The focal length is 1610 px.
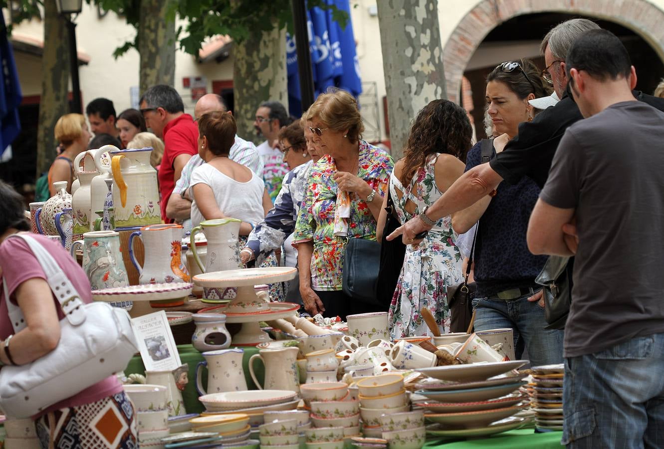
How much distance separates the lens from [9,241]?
4.49 m

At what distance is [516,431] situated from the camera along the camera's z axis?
16.0 ft

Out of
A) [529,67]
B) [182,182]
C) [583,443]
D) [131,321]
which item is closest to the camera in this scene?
[583,443]

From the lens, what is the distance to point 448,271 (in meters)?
7.63

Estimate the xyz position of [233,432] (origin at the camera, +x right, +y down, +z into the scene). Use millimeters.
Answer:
(-281, 596, 4607)

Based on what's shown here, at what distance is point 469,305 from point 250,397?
2.50 meters

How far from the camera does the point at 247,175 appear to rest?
10.0m

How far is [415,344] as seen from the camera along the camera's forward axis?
5.58 meters

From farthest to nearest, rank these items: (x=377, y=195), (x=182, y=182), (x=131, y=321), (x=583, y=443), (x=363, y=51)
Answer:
(x=363, y=51)
(x=182, y=182)
(x=377, y=195)
(x=131, y=321)
(x=583, y=443)

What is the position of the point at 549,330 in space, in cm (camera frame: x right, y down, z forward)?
(87, 42, 642)

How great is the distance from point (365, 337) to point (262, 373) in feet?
2.32

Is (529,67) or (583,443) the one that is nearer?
(583,443)

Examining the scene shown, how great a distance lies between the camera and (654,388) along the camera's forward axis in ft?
14.2

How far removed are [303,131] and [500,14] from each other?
15653mm

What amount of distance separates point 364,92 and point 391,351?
73.1ft

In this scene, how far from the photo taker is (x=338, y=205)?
832 cm

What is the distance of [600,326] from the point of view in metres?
4.36

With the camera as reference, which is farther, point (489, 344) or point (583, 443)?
point (489, 344)

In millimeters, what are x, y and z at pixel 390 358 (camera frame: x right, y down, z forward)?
(201, 462, 5534)

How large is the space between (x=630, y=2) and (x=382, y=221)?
19.8 metres

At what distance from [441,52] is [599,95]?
687 centimetres

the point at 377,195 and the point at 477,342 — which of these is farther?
the point at 377,195

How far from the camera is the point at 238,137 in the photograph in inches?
471
